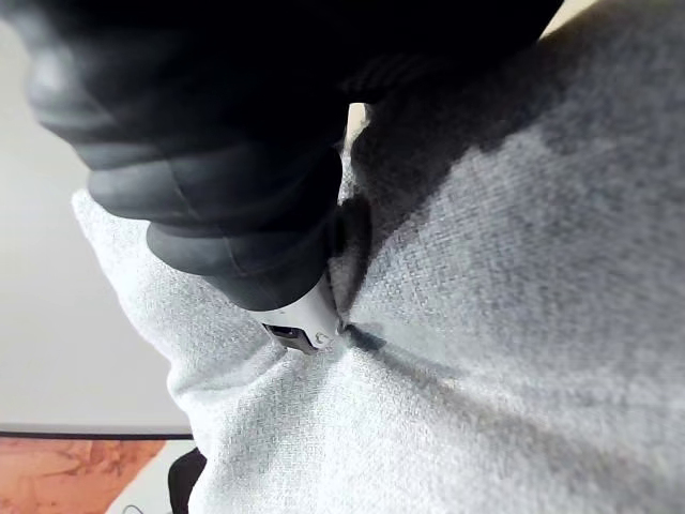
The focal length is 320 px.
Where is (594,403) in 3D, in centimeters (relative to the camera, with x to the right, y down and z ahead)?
(4.7, 2.4, 5.8)

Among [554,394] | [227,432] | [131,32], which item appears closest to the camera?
[131,32]

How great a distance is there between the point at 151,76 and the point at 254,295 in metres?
0.046

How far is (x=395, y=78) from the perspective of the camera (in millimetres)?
67

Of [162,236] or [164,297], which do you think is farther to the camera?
[164,297]

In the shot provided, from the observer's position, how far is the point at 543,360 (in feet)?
0.207

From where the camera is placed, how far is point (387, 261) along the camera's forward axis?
75 millimetres

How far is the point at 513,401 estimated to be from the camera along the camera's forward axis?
6.7 cm

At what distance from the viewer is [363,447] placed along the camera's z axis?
87 millimetres

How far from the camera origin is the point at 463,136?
0.215ft

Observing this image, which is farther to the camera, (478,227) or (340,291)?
(340,291)

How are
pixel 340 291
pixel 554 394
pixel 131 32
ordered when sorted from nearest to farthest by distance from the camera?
pixel 131 32
pixel 554 394
pixel 340 291

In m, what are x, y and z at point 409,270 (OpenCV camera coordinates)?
(0.017, 0.000, 0.073)

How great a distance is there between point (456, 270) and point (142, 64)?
0.061 metres

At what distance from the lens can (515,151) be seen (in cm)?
5.9

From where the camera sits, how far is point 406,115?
7.4 cm

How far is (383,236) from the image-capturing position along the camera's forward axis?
0.075 meters

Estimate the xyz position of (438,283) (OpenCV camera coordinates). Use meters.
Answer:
(0.023, 0.003, 0.070)

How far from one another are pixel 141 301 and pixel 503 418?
0.108 metres

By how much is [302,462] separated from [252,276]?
6.9cm

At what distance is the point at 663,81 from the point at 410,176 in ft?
0.135

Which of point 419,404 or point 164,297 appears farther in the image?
point 164,297

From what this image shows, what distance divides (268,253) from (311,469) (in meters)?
0.075
